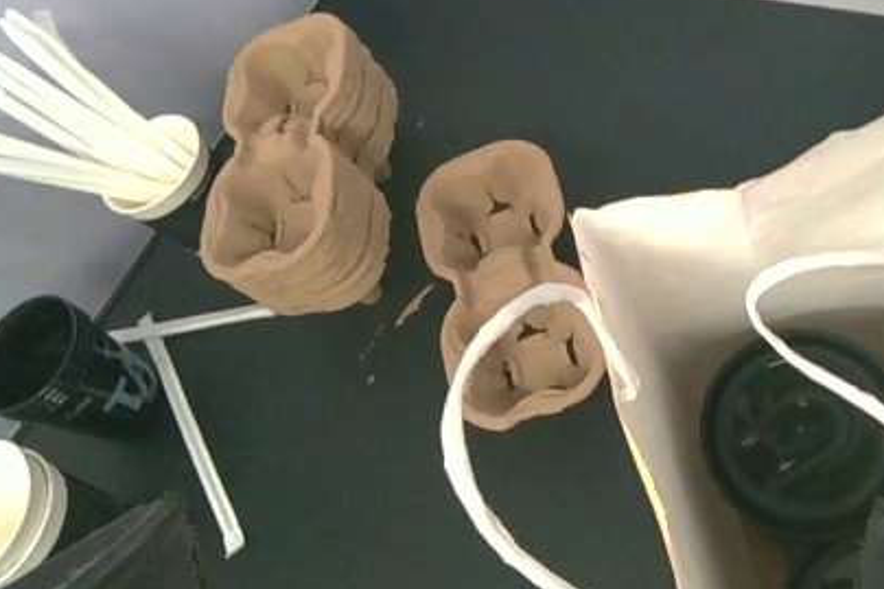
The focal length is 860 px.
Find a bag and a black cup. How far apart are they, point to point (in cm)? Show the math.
Bag: at (769, 239), depth ≈ 31.4 cm
Black cup: at (49, 366), depth ≈ 63.1 cm
Gap in the image plane ≈ 44.4 cm
Depth gap = 63.1 − 31.4 = 31.7 cm
Straight-line distance = √(gap in the image plane² + depth gap²) = √(44.4² + 31.7²) = 54.6 cm
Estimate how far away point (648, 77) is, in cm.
66.2
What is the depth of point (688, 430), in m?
0.384
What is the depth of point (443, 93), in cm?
73.2
